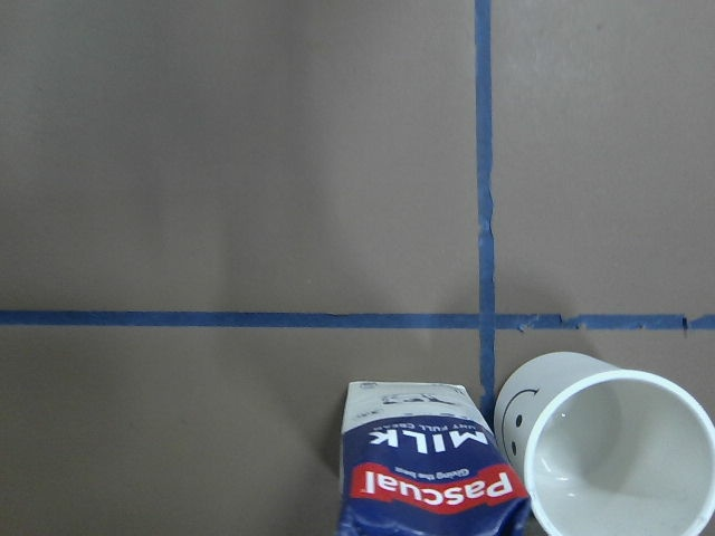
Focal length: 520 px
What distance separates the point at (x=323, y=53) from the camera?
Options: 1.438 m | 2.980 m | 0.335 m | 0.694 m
0.335 m
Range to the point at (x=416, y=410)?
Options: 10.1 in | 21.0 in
10.1 in
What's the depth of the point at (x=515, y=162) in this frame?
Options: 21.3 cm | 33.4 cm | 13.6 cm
33.4 cm
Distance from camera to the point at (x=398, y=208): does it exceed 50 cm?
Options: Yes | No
No
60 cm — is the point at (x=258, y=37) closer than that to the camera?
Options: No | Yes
Yes
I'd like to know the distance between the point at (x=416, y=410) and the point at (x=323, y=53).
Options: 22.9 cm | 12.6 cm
22.9 cm
